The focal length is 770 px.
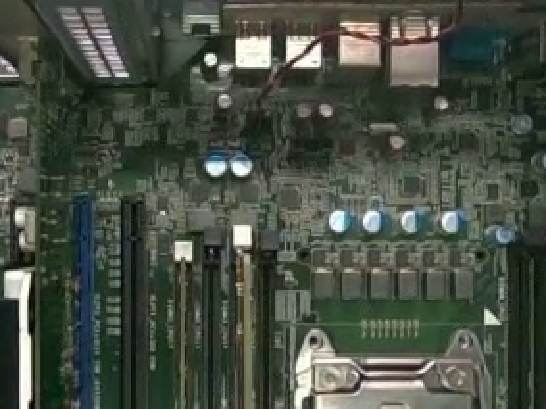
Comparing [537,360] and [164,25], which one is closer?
[164,25]

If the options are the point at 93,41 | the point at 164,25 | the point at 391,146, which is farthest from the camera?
the point at 391,146

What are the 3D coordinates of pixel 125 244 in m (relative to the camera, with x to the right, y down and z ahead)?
(-0.054, 0.015, 0.276)

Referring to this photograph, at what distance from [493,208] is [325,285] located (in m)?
0.070

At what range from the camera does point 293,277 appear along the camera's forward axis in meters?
0.286

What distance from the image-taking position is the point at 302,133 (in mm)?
288

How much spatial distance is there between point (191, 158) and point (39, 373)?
0.108 m

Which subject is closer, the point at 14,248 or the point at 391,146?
the point at 14,248

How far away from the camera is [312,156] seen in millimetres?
289

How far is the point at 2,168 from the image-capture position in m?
0.278

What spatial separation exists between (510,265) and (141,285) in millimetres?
137

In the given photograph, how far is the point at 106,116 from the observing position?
28.3cm

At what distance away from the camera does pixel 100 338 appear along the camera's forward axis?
27.8 centimetres

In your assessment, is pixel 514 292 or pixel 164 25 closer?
pixel 164 25

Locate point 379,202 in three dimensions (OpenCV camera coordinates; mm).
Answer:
(39, 0, 290)

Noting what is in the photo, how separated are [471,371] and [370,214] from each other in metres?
0.070

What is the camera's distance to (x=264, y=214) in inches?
11.27

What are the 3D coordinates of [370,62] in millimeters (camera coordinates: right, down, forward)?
(32, -48, 265)

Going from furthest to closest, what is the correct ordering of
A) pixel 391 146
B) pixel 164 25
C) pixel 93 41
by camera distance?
pixel 391 146
pixel 164 25
pixel 93 41

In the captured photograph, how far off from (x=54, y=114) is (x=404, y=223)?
0.434 ft

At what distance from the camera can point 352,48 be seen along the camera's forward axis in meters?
0.265

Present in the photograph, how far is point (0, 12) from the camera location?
190mm

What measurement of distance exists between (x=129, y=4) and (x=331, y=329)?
147 mm
